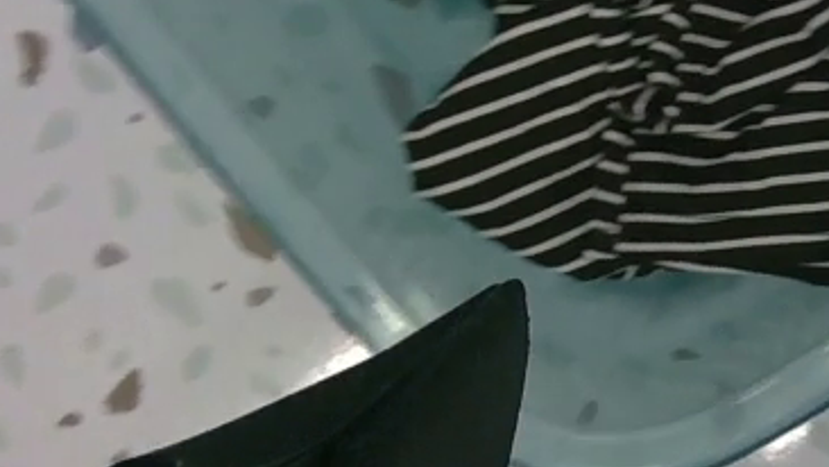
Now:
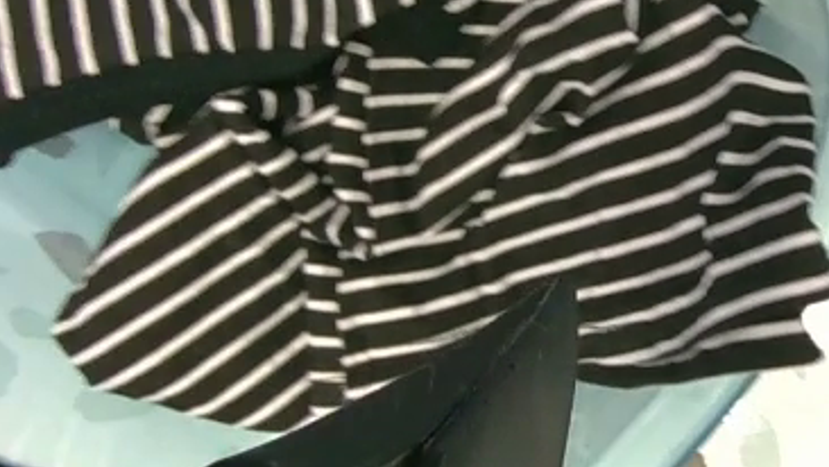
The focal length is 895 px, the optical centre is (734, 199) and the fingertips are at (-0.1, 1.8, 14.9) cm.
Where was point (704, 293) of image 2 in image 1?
out of view
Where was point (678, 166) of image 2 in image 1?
out of view
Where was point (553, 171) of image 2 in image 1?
out of view
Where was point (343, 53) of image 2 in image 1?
out of view
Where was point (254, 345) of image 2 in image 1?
[552, 188]
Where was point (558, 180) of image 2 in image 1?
out of view
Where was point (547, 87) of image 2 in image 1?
out of view
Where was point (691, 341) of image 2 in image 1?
out of view
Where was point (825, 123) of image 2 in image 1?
out of view
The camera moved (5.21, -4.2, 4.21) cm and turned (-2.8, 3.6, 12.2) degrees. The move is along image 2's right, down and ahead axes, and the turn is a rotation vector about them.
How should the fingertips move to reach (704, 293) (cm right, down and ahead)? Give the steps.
In image 1: out of view, so can't triangulate
Depth ~ 20.7 cm
Right of the camera = (x - centre x) * depth / focal length = (704 - 734) * 20.7 / 895 = -0.7 cm
Down from the camera = (y - centre y) * depth / focal length = (293 - 199) * 20.7 / 895 = 2.2 cm
Offset = (right, down, depth) - fingertips = (-0.7, 2.2, 20.7) - (-0.1, 1.8, 14.9) = (-0.6, 0.4, 5.8) cm
Would the fingertips close on that exact spot? no
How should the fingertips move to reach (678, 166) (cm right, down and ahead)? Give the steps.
In image 1: out of view, so can't triangulate
Depth ~ 21.8 cm
Right of the camera = (x - centre x) * depth / focal length = (678 - 734) * 21.8 / 895 = -1.4 cm
Down from the camera = (y - centre y) * depth / focal length = (166 - 199) * 21.8 / 895 = -0.8 cm
Offset = (right, down, depth) - fingertips = (-1.4, -0.8, 21.8) - (-0.1, 1.8, 14.9) = (-1.3, -2.6, 6.9) cm
Would the fingertips close on that exact spot? no
